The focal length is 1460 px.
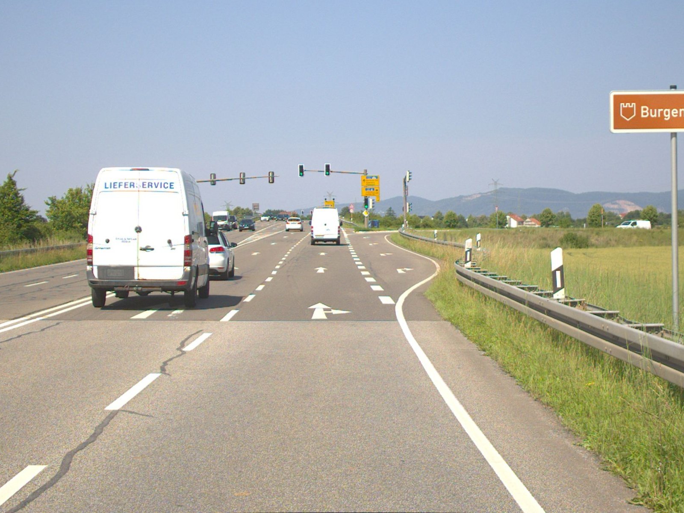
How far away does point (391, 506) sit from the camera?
8274mm

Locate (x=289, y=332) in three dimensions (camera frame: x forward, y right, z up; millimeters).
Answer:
(21669, -772, -1121)

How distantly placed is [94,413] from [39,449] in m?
2.02

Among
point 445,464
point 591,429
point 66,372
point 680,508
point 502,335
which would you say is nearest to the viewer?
point 680,508

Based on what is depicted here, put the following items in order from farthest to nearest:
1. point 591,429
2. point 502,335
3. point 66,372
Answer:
1. point 502,335
2. point 66,372
3. point 591,429

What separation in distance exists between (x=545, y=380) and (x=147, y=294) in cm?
1441

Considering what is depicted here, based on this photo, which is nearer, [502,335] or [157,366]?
[157,366]

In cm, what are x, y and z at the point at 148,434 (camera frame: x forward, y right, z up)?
(1094, -144, -132)

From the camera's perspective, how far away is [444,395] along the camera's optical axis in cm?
1381

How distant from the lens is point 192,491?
28.5 feet

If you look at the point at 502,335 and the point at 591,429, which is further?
the point at 502,335

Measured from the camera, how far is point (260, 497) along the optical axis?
8.47 meters

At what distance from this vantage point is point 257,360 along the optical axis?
17175 mm

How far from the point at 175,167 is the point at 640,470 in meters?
18.1

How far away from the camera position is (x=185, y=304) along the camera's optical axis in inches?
1136

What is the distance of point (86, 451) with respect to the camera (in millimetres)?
10279

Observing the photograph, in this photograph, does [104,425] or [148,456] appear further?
[104,425]

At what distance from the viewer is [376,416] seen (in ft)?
40.3

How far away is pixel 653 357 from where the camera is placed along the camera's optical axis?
10.7 metres

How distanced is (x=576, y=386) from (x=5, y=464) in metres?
6.06

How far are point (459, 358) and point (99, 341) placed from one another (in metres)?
5.17

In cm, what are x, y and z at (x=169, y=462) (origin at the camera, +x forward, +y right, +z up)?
(984, -116, -137)

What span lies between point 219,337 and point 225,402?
7.51 meters
